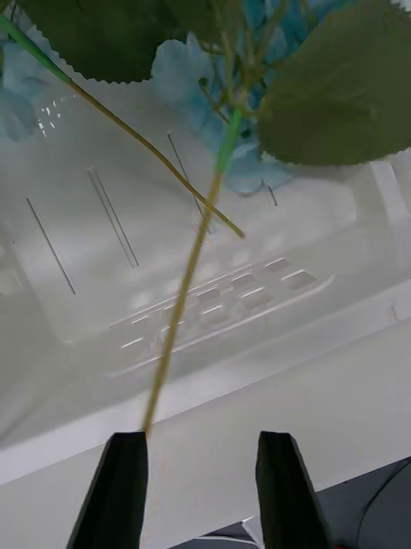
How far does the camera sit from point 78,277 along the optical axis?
248 mm

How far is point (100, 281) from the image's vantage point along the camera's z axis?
249mm

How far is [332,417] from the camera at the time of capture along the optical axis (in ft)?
0.911

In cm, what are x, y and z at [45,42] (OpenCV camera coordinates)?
(-10.7, -15.7, 22.5)

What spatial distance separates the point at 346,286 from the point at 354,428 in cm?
18.5

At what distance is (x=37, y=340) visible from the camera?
0.228 metres

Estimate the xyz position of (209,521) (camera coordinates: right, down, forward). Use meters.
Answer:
(0.005, 0.215, 0.290)

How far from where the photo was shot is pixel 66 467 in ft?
0.921

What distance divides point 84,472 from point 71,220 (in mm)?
211

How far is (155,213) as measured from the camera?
0.243m

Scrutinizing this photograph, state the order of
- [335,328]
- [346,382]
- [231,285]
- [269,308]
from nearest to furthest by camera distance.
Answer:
[335,328]
[269,308]
[231,285]
[346,382]

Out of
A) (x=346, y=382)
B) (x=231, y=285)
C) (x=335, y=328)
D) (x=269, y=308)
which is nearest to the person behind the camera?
(x=335, y=328)

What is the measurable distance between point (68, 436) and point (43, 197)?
6.55 inches

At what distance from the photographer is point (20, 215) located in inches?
9.47

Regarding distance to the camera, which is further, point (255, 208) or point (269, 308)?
point (255, 208)

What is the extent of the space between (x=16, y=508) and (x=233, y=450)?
19.3 centimetres

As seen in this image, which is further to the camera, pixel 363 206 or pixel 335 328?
pixel 363 206

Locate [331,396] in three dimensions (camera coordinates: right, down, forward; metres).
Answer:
(0.105, 0.100, 0.275)

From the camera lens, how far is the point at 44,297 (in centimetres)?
24.8

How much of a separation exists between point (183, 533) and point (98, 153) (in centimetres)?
32.4

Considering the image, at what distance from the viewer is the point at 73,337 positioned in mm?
249

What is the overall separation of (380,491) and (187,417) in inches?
7.22
